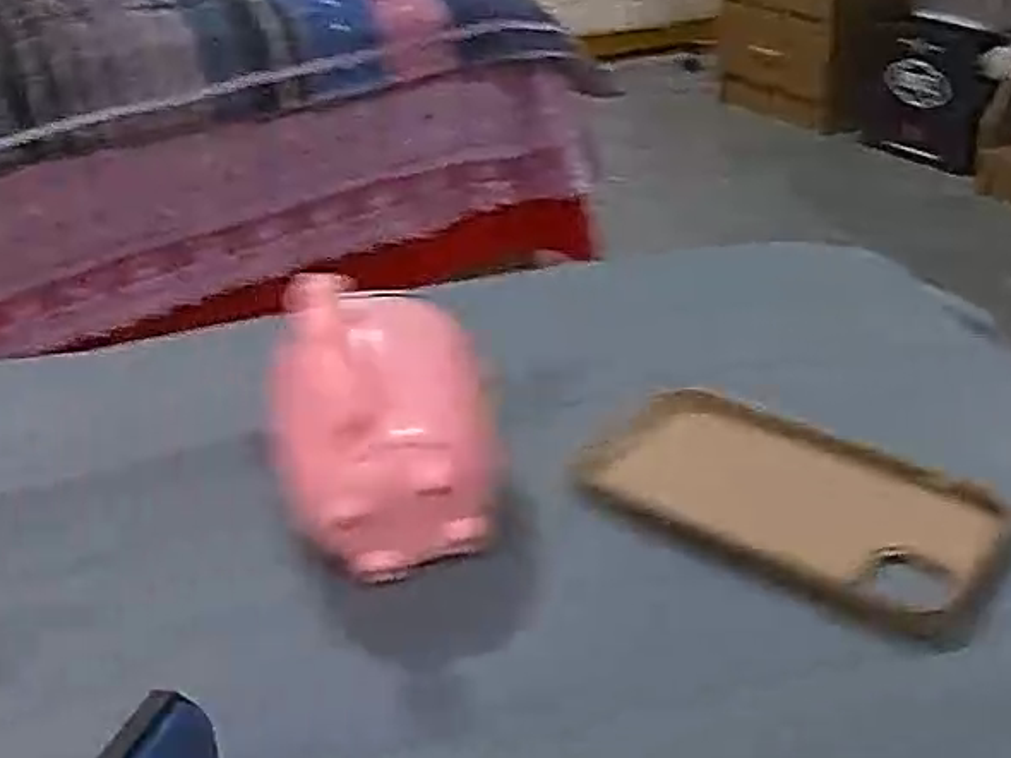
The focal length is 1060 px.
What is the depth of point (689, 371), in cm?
44.9
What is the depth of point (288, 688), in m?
0.302
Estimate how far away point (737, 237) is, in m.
1.874
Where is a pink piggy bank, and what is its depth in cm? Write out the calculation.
Pixel: (381, 409)
Edges: (273, 442), (488, 395)
Size in pixels = √((488 - 273)² + (442 - 395)²) = 220 px
True size ≈ 7.3 cm
Distance from the camera = focal length × true size / size in pixels = 1060 × 7.3 / 220 = 35.2 cm
